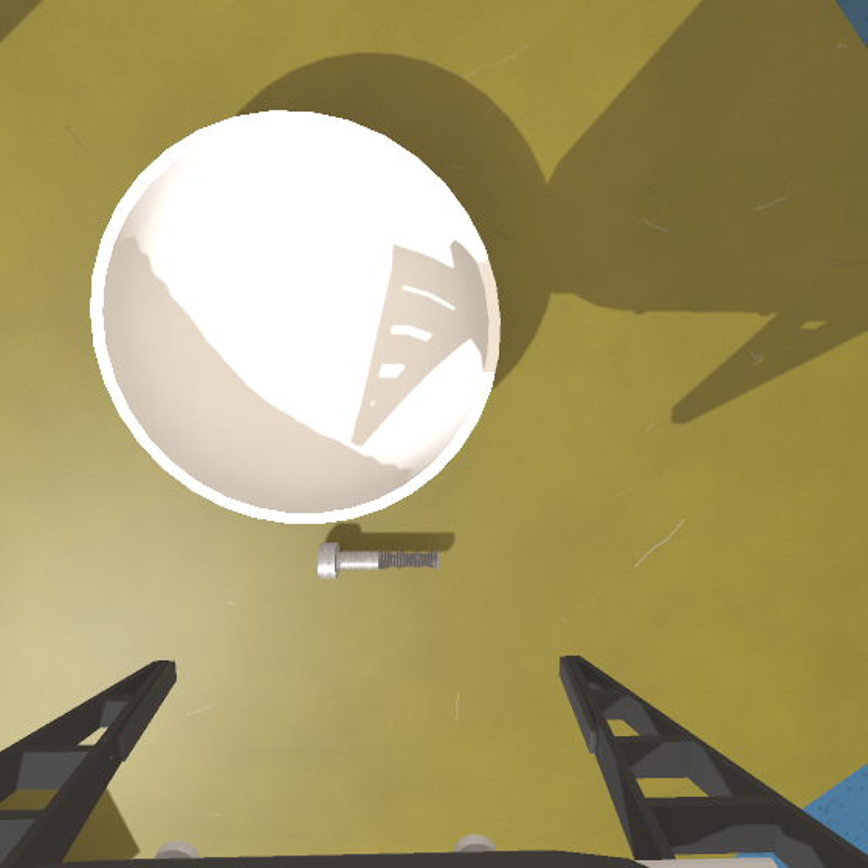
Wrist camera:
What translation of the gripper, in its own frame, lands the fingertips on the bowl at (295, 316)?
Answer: 1 in left, 3 in up, 2 in forward
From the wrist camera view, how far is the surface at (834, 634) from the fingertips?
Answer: 7 in
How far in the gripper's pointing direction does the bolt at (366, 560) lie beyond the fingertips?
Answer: 2 in
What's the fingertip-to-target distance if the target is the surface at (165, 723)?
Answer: 5 in
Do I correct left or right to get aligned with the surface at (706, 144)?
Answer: right
